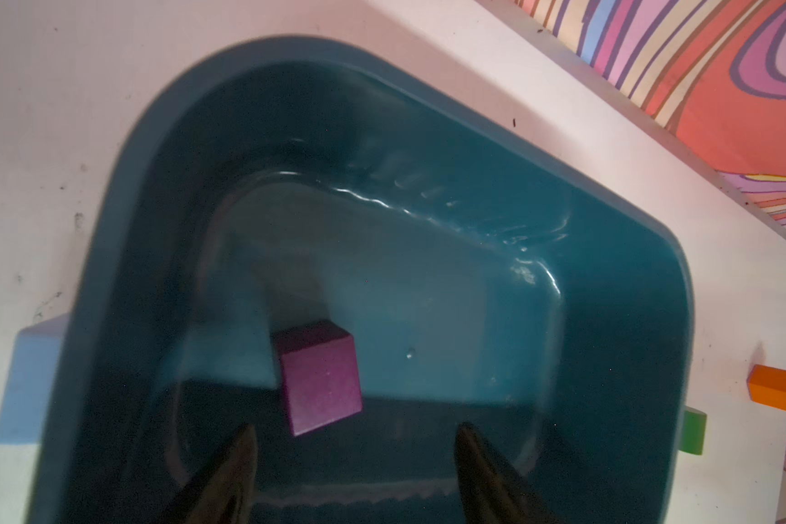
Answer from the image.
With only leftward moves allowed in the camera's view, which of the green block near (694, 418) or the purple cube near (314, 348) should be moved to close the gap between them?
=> The green block.
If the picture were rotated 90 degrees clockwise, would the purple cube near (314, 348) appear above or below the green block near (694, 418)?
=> Above.
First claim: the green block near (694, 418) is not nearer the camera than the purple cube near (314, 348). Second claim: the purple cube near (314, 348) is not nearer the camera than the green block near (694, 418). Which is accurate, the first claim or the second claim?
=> The first claim.
